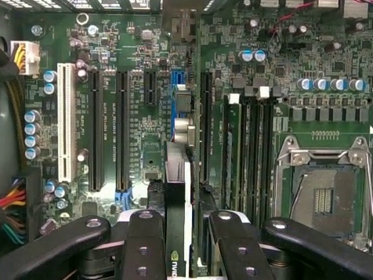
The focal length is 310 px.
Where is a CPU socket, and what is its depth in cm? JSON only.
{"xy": [322, 195], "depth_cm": 24.0}
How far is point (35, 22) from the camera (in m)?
0.229
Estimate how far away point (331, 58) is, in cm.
23.5
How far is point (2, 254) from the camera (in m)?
0.194
